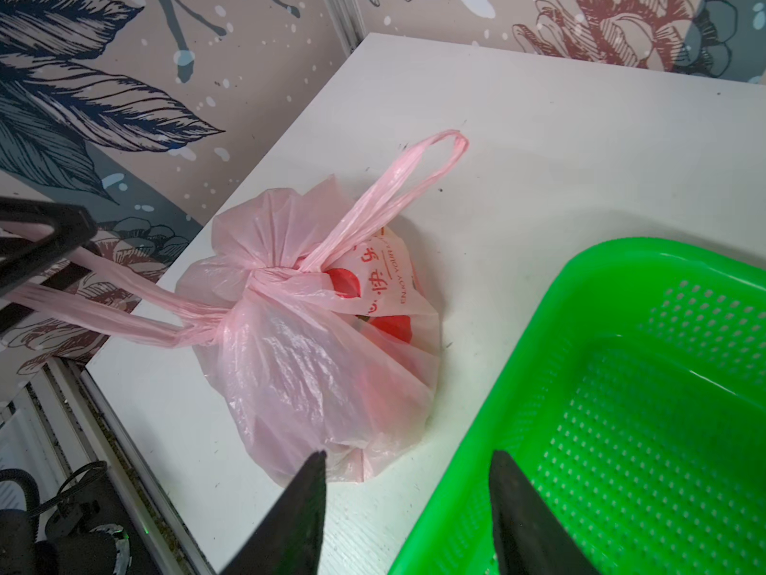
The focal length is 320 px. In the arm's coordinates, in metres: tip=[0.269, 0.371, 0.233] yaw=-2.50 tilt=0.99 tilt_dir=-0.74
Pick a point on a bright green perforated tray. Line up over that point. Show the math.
Bright green perforated tray: pixel (647, 249)
Where the gripper would land: (464, 472)
Offset right in the picture ≈ 0.138 m
Offset up in the picture ≈ 0.128 m
Picture right, in the arm's axes = (cos(yaw), sin(yaw)) = (cos(-2.50), sin(-2.50)) = (-0.801, -0.598)
Picture up, in the arm's axes = (-sin(yaw), cos(yaw)) = (0.598, -0.801)
Move = offset right · picture right + offset up · picture up = 0.138 · (-0.801, -0.598) + 0.128 · (0.598, -0.801) = (-0.034, -0.185) m
Goal = tip + move = (0.269, 0.371) + (-0.034, -0.185) = (0.235, 0.186) m
Length of the move = √((-0.034)² + (-0.185)²) = 0.188 m
Lined up to begin with (within 0.02 m)? 0.188 ≥ 0.02, so no
